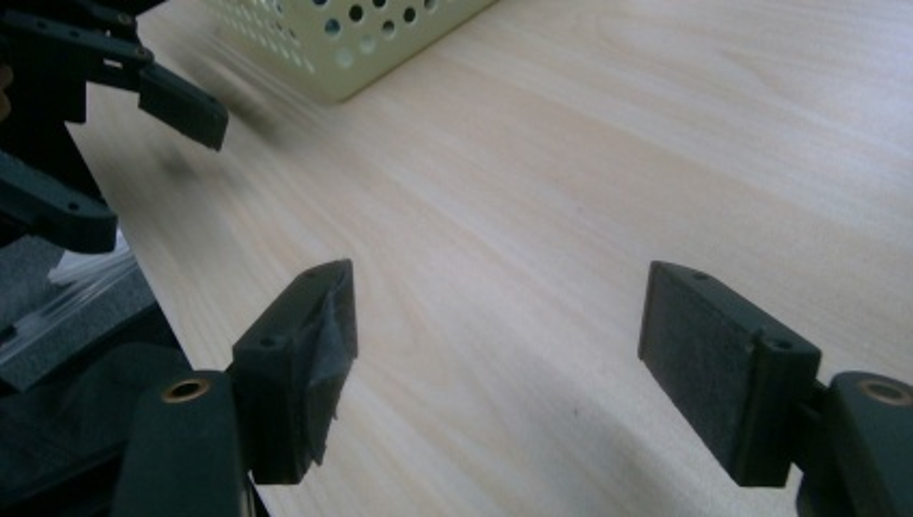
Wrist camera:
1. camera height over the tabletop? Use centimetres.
13.8 centimetres
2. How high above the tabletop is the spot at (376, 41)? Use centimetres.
2.1 centimetres
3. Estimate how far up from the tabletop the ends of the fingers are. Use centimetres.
4.4 centimetres
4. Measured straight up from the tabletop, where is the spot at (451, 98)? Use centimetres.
0.0 centimetres
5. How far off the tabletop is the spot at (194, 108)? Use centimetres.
3.6 centimetres
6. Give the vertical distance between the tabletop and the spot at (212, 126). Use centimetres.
2.7 centimetres
